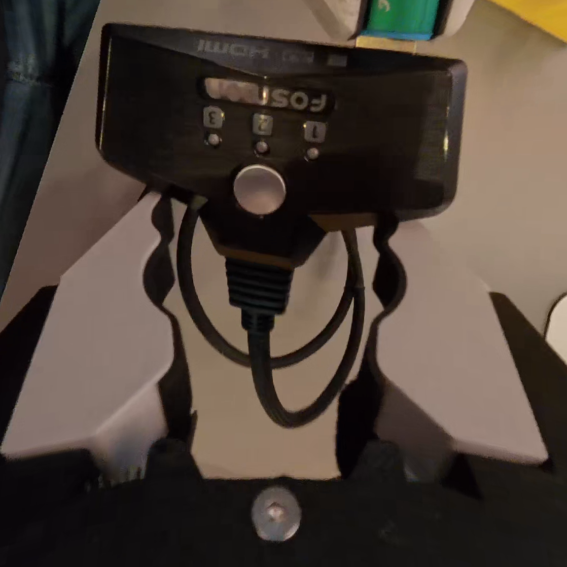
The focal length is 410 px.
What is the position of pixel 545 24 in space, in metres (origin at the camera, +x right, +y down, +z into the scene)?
(0.210, -0.210, 0.308)

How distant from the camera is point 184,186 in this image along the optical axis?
0.11m

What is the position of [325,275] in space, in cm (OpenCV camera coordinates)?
(3.1, -0.9, 30.6)

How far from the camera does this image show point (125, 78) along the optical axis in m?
0.10

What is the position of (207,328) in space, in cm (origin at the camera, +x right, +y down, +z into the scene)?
(-3.5, 1.9, 18.8)

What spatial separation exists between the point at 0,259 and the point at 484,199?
37.0 cm

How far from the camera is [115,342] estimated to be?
0.08 meters

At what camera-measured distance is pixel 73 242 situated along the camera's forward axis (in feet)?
0.85

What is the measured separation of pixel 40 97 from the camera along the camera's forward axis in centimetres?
27.0

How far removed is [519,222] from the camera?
13.40 inches

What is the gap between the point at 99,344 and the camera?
7.7 centimetres

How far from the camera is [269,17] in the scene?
266 mm

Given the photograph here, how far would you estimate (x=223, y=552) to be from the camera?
0.05 metres
